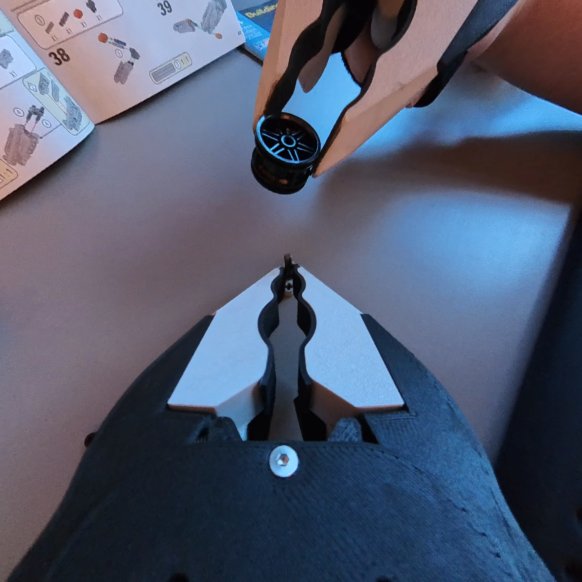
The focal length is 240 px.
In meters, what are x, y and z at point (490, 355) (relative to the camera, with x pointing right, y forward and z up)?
(0.123, 0.151, -0.040)

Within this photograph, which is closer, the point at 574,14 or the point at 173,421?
the point at 173,421

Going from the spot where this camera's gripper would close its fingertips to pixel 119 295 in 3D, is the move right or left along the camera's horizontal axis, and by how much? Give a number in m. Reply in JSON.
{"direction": "left", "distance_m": 0.114}

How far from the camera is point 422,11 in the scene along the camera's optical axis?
98mm

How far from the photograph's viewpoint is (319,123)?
0.743ft

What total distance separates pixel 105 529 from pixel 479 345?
18.7 centimetres

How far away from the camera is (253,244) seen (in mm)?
179

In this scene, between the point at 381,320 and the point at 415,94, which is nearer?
the point at 415,94

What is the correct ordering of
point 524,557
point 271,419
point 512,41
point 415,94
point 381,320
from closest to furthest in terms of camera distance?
1. point 524,557
2. point 415,94
3. point 271,419
4. point 381,320
5. point 512,41

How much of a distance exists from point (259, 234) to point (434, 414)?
15.3cm

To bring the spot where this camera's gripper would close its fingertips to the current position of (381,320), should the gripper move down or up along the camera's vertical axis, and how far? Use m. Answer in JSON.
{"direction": "down", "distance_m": 0.033}

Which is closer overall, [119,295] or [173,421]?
[173,421]

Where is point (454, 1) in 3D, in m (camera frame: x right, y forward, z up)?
(0.065, 0.097, 0.115)

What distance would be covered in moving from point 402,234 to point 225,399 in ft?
0.560

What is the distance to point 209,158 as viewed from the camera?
20.9cm

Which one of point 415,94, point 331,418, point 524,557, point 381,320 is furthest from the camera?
point 381,320

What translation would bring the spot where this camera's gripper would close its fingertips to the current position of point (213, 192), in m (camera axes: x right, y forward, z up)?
(-0.061, 0.043, 0.064)

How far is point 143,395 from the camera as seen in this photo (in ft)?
0.220

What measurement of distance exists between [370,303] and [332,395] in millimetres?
107

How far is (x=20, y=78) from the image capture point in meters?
0.169

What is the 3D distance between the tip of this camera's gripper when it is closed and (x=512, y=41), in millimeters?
249

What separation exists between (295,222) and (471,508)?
172 millimetres

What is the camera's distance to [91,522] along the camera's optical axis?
4.3 cm

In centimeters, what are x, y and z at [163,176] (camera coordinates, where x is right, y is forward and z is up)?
(-10.5, 20.1, 9.4)

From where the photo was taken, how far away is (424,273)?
17.1 cm

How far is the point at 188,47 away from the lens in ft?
0.768

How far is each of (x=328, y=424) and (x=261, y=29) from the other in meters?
0.391
